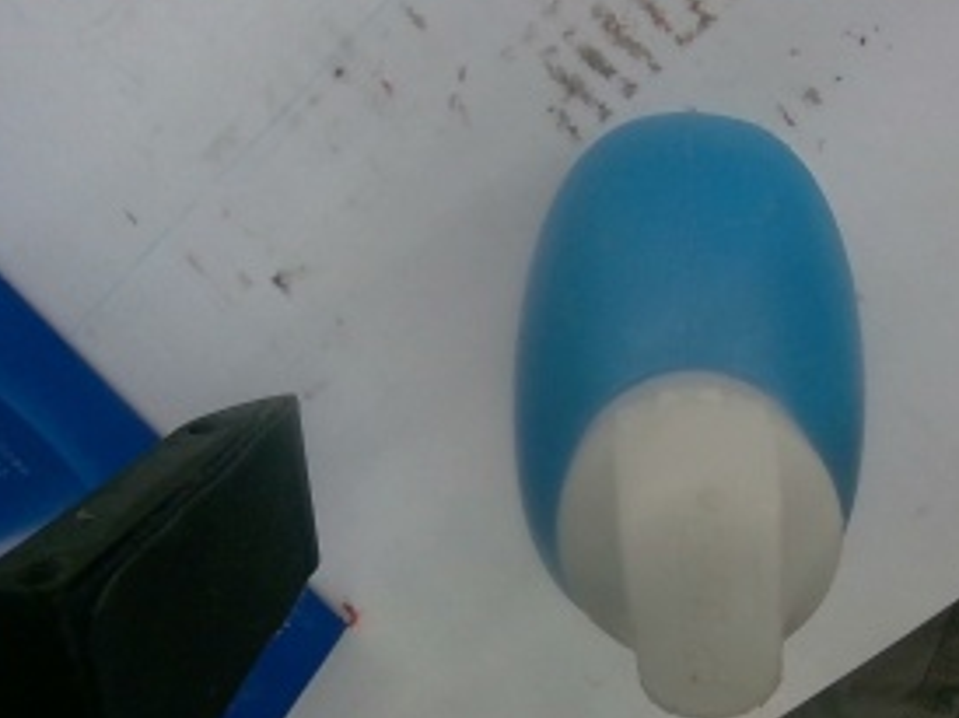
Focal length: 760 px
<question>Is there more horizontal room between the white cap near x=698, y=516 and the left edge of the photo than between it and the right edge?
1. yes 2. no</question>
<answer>1.</answer>
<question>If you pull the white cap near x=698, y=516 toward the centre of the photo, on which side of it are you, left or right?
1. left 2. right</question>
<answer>1.</answer>
